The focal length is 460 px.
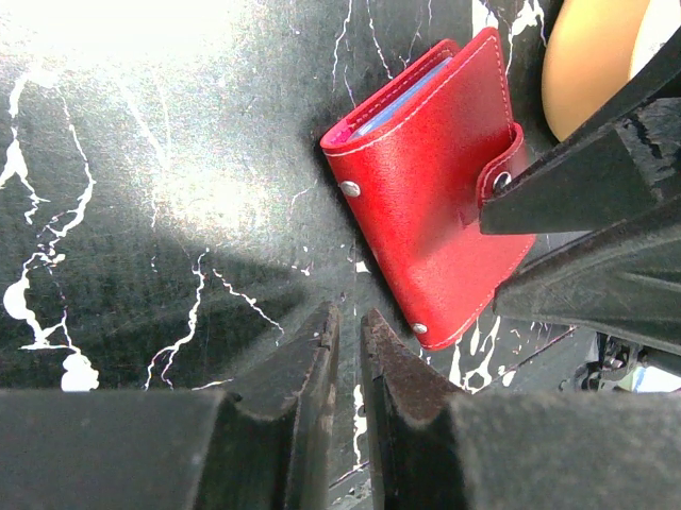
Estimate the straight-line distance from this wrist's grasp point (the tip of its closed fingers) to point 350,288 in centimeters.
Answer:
2.6

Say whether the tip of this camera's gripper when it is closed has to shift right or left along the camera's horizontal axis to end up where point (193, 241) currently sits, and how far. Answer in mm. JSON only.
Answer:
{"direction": "left", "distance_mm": 44}

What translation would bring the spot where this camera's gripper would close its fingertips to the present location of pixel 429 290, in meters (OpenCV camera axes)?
(0.032, -0.005, 0.028)

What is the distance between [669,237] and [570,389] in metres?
0.282

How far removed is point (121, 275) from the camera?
0.122m

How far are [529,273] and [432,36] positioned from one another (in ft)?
0.305

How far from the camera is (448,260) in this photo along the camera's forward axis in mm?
179

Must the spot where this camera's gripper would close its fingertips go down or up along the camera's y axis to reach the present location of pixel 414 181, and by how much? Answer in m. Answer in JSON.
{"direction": "up", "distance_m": 0.044}

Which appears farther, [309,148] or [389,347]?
[309,148]

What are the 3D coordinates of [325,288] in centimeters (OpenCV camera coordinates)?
(-0.5, 1.2, 16.6)

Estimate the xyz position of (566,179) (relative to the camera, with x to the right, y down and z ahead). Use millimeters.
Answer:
(77, -26, 153)

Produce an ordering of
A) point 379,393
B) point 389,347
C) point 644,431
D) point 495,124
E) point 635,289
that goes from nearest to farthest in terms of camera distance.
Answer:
point 644,431, point 379,393, point 389,347, point 635,289, point 495,124

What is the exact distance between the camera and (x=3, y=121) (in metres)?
0.098

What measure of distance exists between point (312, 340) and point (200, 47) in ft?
0.262

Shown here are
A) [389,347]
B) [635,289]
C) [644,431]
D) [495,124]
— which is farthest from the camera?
[495,124]

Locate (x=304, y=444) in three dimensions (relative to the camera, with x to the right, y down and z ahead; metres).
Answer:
(-0.005, 0.030, 0.071)

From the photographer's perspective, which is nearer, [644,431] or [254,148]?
[644,431]

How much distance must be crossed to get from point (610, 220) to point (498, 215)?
1.49 inches

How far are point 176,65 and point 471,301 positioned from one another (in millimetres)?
144

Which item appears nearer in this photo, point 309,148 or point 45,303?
point 45,303

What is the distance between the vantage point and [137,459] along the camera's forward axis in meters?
0.031

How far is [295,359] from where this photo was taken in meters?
0.096

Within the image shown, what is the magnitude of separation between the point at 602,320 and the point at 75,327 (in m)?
0.149

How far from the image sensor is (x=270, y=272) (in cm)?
15.0

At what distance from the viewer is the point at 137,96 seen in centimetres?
11.3

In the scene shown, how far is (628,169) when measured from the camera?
0.145 meters

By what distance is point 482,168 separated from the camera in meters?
0.174
